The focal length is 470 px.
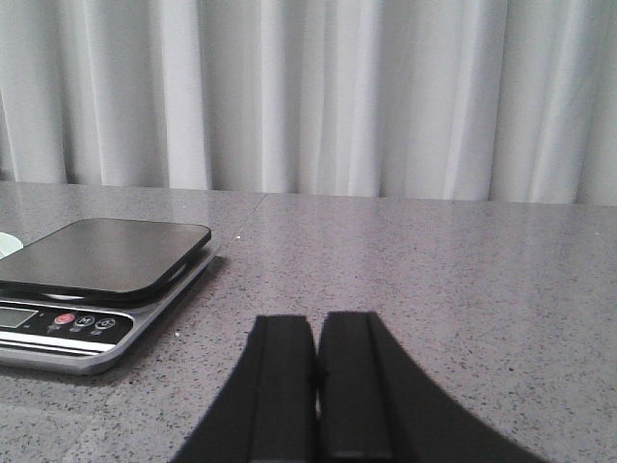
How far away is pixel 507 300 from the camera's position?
408 millimetres

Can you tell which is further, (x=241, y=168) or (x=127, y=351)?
(x=241, y=168)

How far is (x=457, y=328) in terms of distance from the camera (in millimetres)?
363

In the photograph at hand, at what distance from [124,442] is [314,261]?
0.867 ft

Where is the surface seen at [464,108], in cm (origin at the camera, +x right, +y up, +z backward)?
(22.5, 15.9, -67.7)

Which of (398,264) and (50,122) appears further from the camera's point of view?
(50,122)

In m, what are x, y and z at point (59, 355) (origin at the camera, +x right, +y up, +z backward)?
(-0.148, -0.081, -0.288)

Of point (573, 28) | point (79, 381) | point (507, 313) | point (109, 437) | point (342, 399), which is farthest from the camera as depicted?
point (573, 28)

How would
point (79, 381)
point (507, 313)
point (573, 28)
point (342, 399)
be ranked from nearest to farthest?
point (342, 399), point (79, 381), point (507, 313), point (573, 28)

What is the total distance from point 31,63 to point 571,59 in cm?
76.9

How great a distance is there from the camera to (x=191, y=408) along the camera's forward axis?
0.272 m

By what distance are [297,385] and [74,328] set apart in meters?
0.276

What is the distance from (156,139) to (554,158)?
607mm

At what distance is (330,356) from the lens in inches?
3.57

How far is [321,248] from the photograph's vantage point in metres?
0.515

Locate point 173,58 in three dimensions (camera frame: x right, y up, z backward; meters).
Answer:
(-0.193, 0.236, -0.697)

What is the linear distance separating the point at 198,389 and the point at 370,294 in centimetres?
17.8

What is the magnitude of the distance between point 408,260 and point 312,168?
0.298 m

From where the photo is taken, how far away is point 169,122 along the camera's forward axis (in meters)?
0.732

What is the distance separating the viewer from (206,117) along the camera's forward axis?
0.717m

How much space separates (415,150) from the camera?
721 millimetres

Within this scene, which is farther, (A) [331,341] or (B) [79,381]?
(B) [79,381]

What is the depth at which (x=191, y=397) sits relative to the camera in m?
0.280
